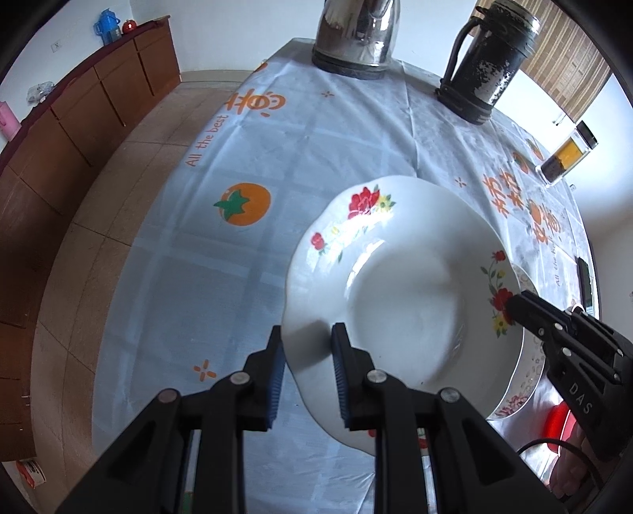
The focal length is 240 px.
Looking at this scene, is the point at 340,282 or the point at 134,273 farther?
the point at 134,273

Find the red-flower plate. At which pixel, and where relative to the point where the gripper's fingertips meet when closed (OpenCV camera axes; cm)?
[400, 293], offset (6.1, -2.0, 2.3)

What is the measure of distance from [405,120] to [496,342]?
35.1cm

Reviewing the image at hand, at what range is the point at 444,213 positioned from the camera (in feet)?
0.508

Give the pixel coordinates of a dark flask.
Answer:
(486,63)

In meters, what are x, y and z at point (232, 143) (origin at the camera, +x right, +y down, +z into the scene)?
(-0.098, -0.161, 0.265)

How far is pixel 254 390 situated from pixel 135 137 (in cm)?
208.2

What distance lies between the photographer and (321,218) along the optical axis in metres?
0.128

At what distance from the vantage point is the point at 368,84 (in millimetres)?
350

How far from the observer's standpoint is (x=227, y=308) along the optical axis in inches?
8.03

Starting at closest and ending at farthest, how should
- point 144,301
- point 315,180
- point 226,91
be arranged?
point 144,301, point 315,180, point 226,91

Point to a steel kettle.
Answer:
[356,35]

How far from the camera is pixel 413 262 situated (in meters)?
0.160

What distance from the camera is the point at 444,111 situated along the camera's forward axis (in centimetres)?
35.6

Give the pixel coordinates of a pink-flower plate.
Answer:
(524, 379)

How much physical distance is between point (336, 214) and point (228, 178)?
0.559 feet

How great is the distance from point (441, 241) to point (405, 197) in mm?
45

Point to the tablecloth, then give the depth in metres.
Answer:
(178,276), 0.207 metres

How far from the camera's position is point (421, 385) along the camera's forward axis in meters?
0.138

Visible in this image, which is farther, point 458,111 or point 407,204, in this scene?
point 458,111

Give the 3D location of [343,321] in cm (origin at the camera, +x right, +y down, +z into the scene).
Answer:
(2.0, 3.0, 14.1)

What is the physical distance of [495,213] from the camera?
278 mm
